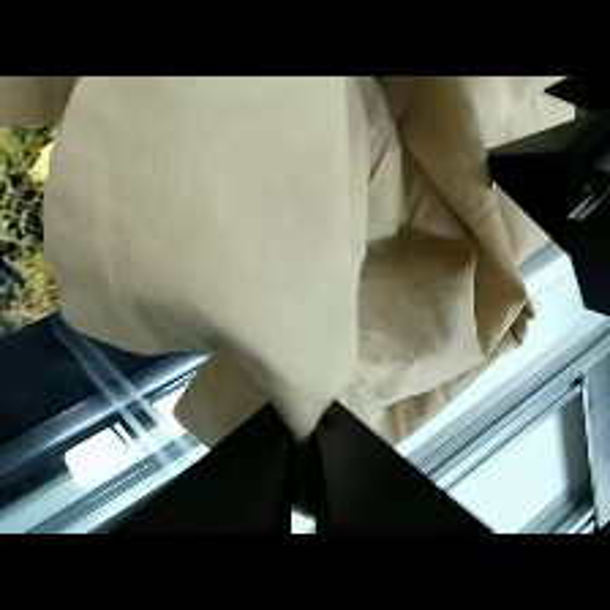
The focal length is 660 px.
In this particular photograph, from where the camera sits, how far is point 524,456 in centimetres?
46.6

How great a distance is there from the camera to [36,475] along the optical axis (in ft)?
0.896

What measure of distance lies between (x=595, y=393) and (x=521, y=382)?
0.280ft

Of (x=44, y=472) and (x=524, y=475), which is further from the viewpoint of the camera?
(x=524, y=475)

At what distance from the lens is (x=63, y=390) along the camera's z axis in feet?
0.884

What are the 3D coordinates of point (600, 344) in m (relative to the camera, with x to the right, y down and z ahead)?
(0.236, 0.021, 0.487)

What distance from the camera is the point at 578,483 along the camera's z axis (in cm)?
52.2

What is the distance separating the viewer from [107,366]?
0.910ft

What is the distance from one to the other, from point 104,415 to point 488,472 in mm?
273

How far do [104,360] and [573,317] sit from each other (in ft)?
1.112

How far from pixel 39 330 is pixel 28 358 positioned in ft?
0.039

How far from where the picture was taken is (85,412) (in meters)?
0.278

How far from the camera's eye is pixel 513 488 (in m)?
0.463

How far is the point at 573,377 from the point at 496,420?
8.1cm

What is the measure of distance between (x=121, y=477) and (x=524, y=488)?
31.0cm

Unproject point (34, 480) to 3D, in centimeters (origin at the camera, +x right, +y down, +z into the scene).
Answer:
(-10.4, 6.9, 27.3)

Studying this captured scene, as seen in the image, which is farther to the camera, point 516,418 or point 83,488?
point 516,418

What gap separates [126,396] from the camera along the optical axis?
286 mm

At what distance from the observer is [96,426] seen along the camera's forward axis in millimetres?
282

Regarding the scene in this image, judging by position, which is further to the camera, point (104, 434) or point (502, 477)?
point (502, 477)

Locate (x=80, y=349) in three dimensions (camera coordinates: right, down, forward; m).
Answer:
(-0.083, 0.014, 0.268)
